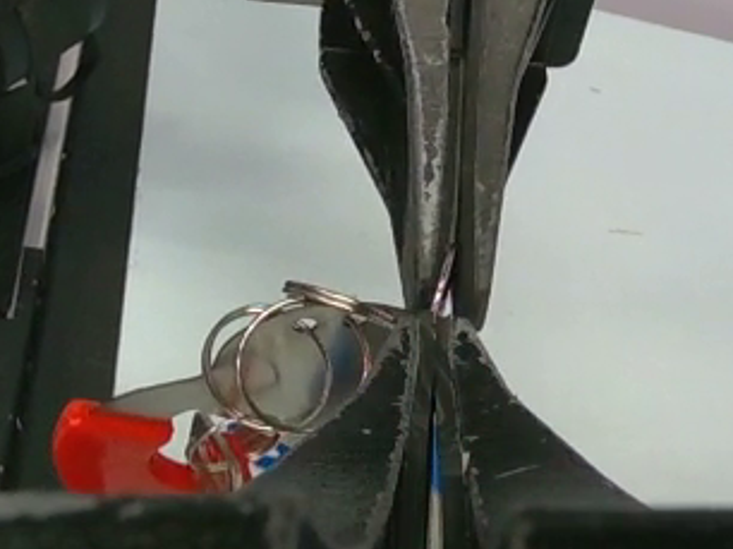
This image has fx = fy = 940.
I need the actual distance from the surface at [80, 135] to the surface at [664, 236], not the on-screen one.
37.3 centimeters

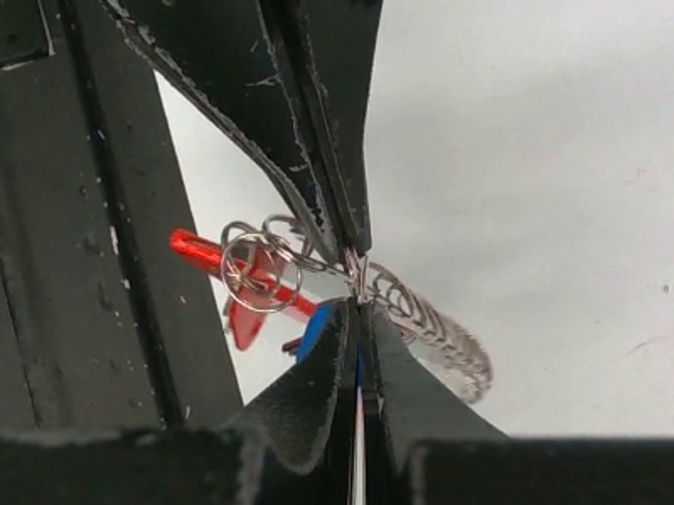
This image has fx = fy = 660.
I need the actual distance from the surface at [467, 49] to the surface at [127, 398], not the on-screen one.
26.9 centimeters

